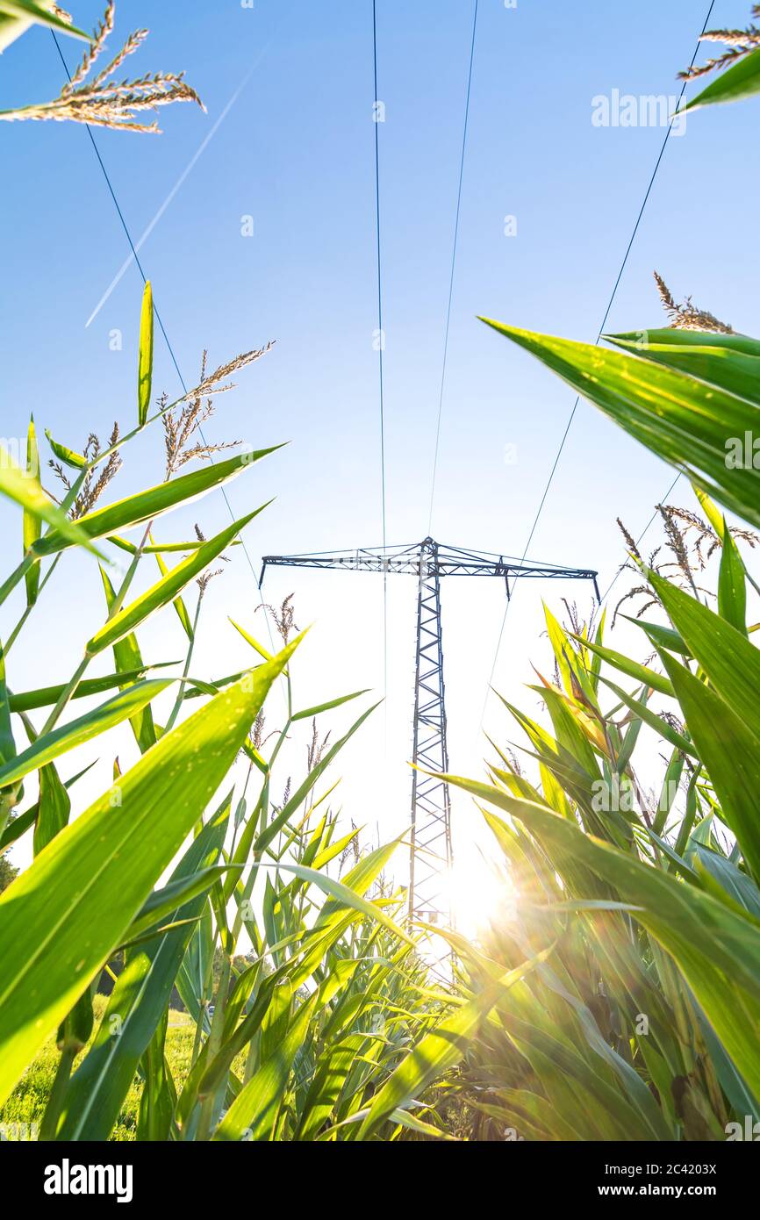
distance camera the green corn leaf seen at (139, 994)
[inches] 40.3 in from the camera.
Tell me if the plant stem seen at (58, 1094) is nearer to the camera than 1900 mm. Yes.
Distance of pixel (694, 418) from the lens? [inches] Roughly 25.6 in.
